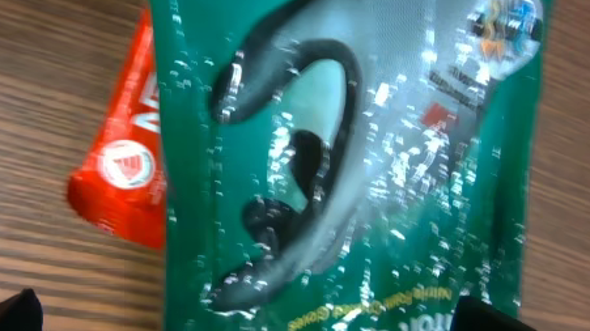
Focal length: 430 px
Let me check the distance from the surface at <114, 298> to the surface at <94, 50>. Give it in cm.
7.8
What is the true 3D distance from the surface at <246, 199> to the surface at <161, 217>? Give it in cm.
2.7
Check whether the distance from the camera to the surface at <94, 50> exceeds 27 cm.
no
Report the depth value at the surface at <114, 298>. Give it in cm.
13.2
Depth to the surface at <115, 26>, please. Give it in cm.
11.9
